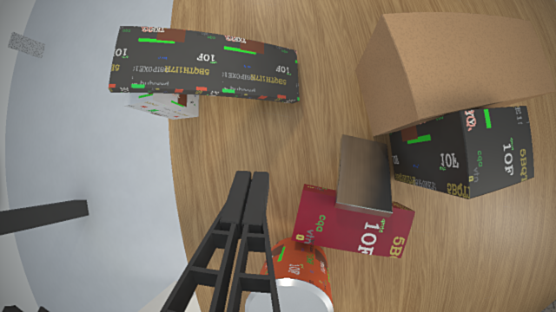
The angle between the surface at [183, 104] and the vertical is 0 deg.
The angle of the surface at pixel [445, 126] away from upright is 0 deg.
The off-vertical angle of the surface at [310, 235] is 90 deg.
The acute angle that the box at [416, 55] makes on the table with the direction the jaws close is 15 deg.
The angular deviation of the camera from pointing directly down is 8 deg.
